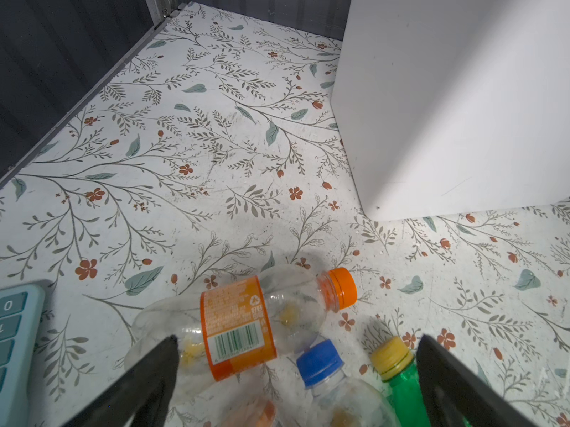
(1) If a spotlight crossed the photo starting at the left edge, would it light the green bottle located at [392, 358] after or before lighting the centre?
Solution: after
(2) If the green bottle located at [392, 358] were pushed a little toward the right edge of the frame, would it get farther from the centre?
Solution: yes
